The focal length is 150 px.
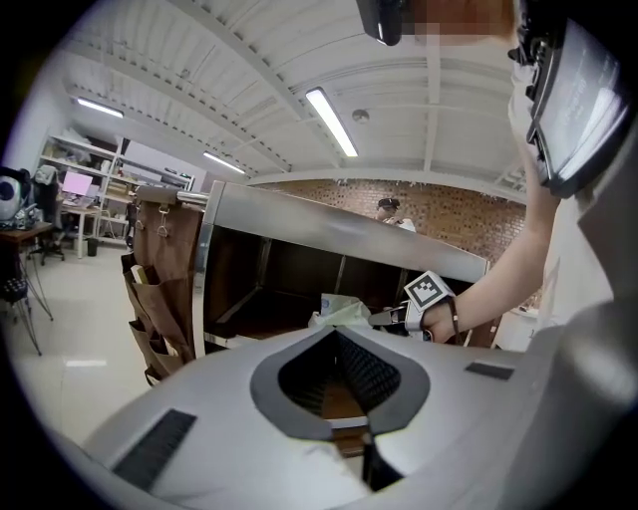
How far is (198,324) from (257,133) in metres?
3.179

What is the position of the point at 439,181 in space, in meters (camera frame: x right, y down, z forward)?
(1.760, -1.091, 1.886)

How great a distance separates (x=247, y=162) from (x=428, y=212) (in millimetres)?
4050

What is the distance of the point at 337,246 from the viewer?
26.1 centimetres

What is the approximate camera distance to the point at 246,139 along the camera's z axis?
2.240 m

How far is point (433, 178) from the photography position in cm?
193.2

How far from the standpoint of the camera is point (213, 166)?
3045 mm

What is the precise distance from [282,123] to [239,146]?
1.280 metres

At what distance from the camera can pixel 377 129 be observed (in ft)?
5.519

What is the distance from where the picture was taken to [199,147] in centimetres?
237.0

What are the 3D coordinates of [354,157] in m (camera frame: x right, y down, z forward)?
(0.521, -1.713, 2.452)

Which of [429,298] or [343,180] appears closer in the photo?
[429,298]

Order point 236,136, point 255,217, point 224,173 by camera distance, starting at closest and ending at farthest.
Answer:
point 255,217 < point 236,136 < point 224,173

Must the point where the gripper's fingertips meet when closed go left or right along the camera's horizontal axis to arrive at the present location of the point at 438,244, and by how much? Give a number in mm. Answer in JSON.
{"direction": "right", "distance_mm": 251}

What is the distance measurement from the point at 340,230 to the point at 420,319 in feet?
0.734

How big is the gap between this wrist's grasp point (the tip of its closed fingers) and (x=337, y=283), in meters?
0.594

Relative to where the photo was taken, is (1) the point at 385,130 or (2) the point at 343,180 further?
(2) the point at 343,180

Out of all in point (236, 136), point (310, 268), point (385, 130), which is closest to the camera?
point (310, 268)

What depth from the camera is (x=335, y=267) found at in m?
0.692

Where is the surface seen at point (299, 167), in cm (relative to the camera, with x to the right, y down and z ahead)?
(-59.3, -191.1, 312.7)

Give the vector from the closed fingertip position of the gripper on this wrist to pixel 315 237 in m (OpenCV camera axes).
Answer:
(-0.025, -0.078, 0.143)

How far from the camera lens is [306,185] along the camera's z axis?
2964 mm

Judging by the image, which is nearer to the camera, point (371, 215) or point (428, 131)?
point (428, 131)

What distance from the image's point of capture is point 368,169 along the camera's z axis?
7.996ft

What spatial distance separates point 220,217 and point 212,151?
4.197 meters

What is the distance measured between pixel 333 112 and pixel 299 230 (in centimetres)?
174.9

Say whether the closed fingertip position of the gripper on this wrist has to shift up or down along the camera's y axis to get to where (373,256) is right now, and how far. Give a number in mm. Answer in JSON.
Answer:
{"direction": "up", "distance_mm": 45}
